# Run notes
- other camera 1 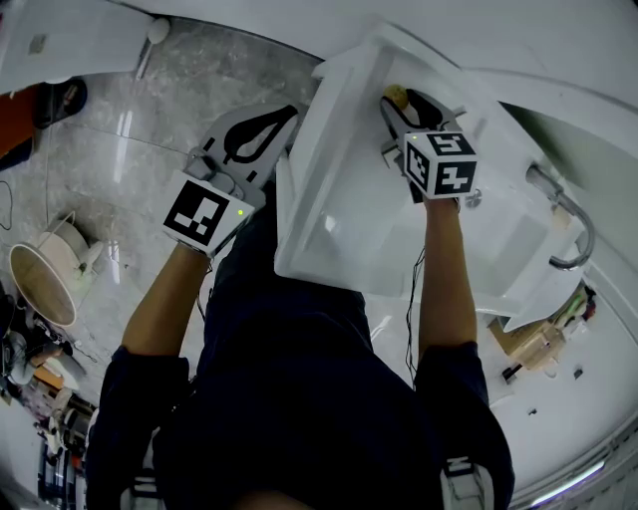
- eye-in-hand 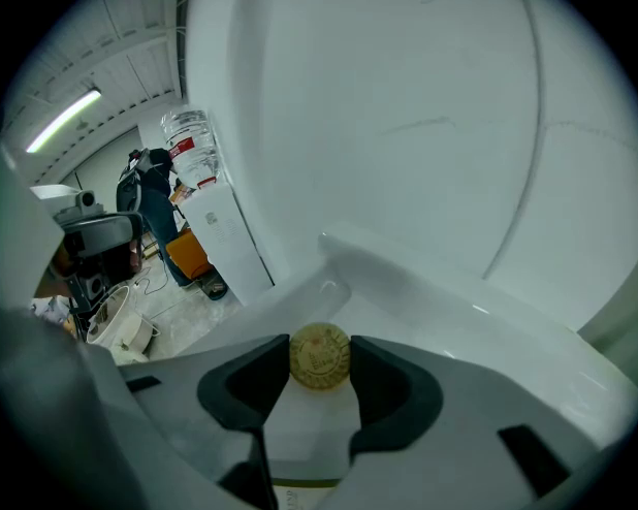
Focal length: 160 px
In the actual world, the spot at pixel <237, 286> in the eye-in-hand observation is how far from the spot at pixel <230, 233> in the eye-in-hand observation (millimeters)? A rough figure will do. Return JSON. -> {"result_mm": 384}
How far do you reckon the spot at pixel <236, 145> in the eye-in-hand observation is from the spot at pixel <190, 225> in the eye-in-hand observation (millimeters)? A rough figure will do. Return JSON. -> {"result_mm": 503}
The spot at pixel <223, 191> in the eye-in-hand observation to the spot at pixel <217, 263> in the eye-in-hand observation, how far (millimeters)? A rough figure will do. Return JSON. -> {"result_mm": 419}
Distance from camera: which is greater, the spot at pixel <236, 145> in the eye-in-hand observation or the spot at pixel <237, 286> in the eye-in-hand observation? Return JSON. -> {"result": "spot at pixel <237, 286> in the eye-in-hand observation"}
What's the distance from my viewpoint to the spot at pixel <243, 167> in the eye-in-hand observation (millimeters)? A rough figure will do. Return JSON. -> {"result_mm": 432}
